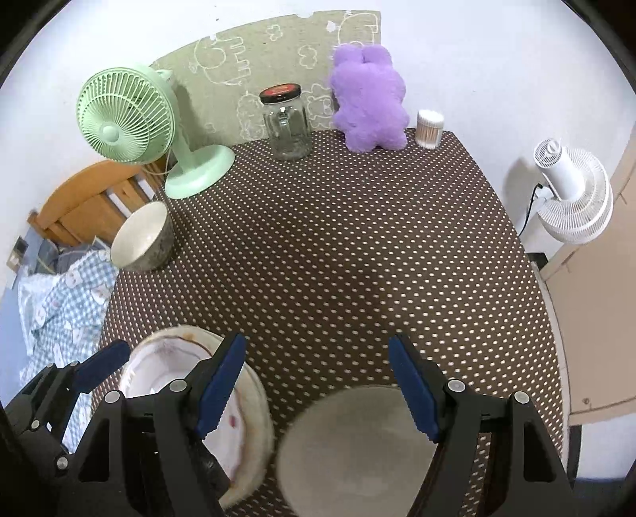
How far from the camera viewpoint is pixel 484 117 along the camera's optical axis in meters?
0.404

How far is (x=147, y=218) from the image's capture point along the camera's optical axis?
32.6 cm

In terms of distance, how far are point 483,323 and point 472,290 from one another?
0.045 m

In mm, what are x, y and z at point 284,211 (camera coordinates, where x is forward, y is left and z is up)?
(358, 47, 87)

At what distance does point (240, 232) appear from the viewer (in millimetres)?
348

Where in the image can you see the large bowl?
(358, 446)

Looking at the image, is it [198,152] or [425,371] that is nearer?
[425,371]

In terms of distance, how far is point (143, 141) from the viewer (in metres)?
0.271

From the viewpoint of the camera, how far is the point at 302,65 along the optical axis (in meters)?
0.351

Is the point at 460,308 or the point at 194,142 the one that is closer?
the point at 460,308

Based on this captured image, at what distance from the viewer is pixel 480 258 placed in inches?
11.01

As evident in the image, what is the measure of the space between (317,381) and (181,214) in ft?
1.188

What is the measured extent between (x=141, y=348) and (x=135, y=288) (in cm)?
15.2

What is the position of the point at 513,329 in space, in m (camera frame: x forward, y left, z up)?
(0.225, -0.247, -0.073)

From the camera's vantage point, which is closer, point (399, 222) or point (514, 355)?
point (514, 355)

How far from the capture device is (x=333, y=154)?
16.51 inches

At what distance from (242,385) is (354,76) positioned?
0.468 meters

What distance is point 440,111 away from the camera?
421 mm
